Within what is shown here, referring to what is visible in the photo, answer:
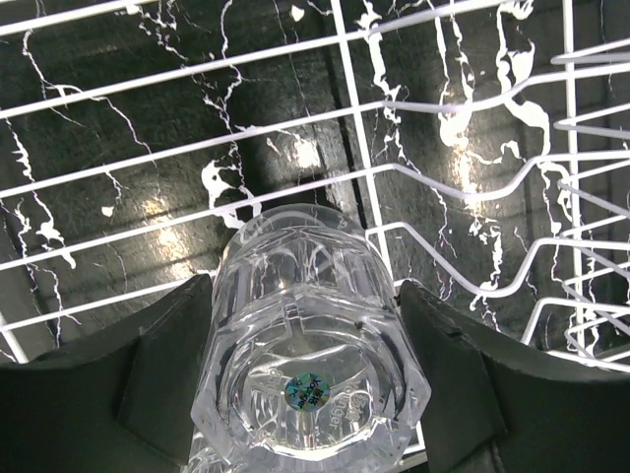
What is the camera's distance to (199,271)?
0.208 meters

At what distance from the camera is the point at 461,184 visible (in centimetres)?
21.8

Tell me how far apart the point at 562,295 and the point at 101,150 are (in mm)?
281

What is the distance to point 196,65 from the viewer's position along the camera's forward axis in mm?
184

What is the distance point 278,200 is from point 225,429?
12.3cm

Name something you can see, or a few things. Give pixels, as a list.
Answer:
- clear glass cup (313, 325)

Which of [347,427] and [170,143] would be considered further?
[170,143]

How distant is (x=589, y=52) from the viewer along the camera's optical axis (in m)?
0.210

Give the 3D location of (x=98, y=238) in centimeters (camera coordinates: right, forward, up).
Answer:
(-11.2, 19.6, 0.1)

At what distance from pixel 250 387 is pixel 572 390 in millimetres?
79

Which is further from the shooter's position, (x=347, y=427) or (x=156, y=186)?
(x=156, y=186)

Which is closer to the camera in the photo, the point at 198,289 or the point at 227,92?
the point at 198,289

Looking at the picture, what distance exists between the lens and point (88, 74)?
0.179 metres

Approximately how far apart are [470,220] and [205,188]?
15.0 centimetres

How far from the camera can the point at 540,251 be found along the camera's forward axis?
0.235 m

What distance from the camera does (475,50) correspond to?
0.661 ft

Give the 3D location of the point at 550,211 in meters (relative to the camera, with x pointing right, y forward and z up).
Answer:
(0.141, 0.229, 0.017)

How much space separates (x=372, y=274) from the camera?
0.440 ft
